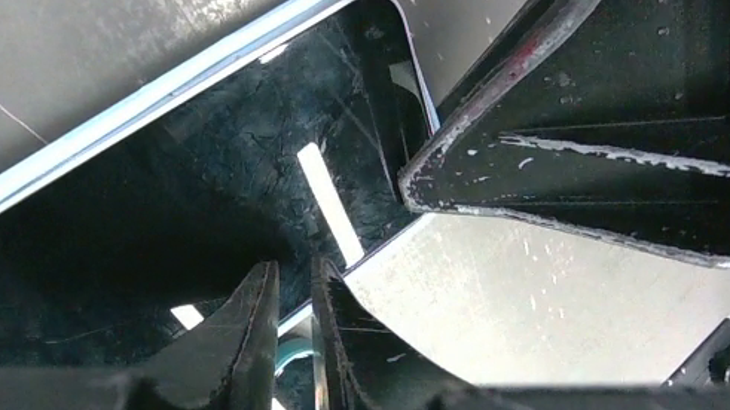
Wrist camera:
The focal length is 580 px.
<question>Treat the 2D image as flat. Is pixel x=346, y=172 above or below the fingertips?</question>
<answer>Above.</answer>
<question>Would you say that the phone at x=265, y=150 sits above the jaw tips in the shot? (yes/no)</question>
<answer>Yes.</answer>
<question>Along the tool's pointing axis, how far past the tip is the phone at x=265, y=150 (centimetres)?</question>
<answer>2.0 centimetres.</answer>
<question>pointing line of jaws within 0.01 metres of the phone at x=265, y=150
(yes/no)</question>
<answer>No.</answer>
